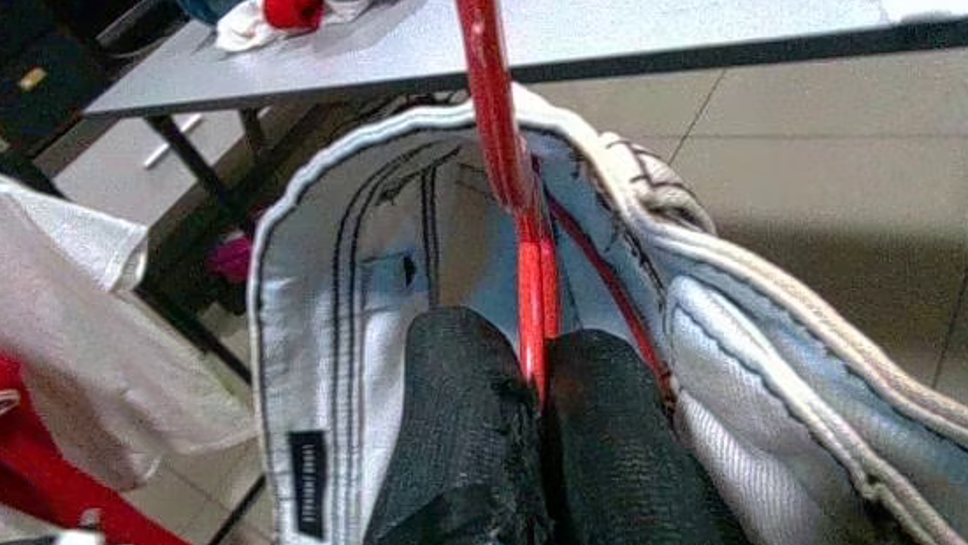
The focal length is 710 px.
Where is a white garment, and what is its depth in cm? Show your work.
Location: (32, 273)
Endpoints: (23, 367), (144, 235)
Span in pixels = √((144 - 23)² + (367 - 235)²) = 179 px
Actual span ≈ 21.3 cm
Depth = focal length · actual span / span in pixels = 710 · 21.3 / 179 = 84.5 cm
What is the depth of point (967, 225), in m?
1.02
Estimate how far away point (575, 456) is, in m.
0.07
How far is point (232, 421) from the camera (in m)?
1.01
